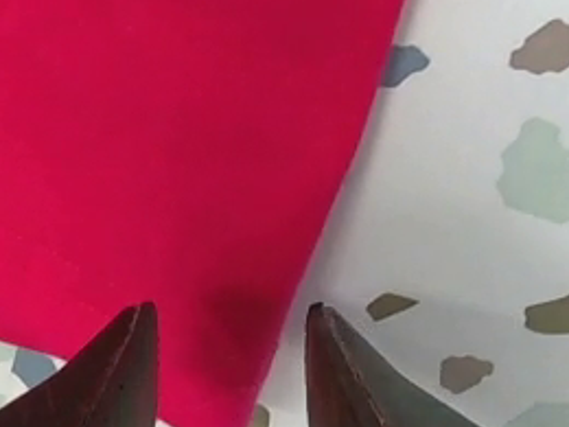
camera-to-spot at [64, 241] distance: 17cm
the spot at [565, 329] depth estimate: 17cm
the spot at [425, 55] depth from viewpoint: 15cm
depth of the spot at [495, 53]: 15cm
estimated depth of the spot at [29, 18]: 16cm
